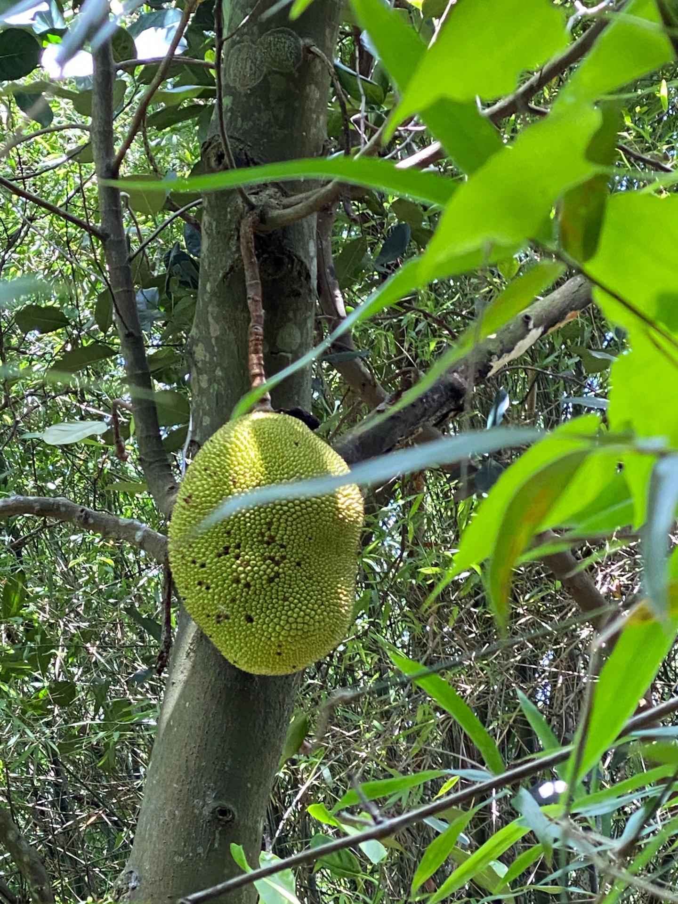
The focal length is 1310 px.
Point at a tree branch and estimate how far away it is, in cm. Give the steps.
Location: (127, 292)
Opposite edges: (99, 46), (164, 512)
Span in pixels = √((164 - 99)² + (512 - 46)²) = 471 px
Real span ≈ 68.2 cm
Depth = focal length × real span / span in pixels = 1310 × 68.2 / 471 = 189.7 cm
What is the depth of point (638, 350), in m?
0.794
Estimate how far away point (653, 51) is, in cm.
72.6
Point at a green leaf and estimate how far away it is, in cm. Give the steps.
Location: (318, 167)
Opposite edges: (107, 181), (451, 181)
Span in pixels = 451 - 107 = 344 px
Real span ≈ 20.1 cm
Depth = focal length × real span / span in pixels = 1310 × 20.1 / 344 = 76.5 cm
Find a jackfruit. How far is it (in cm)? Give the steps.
Location: (267, 547)
Opposite edges: (256, 411), (278, 673)
Span in pixels = √((278 - 256)² + (673 - 411)²) = 263 px
Real span ≈ 33.8 cm
Depth = focal length × real span / span in pixels = 1310 × 33.8 / 263 = 168.4 cm
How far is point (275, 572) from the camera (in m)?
1.666
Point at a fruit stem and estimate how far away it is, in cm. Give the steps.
Location: (253, 309)
Opposite edges: (246, 213), (260, 410)
Span in pixels = √((260 - 246)² + (410 - 213)²) = 197 px
Real span ≈ 26.9 cm
Depth = focal length × real span / span in pixels = 1310 × 26.9 / 197 = 178.9 cm
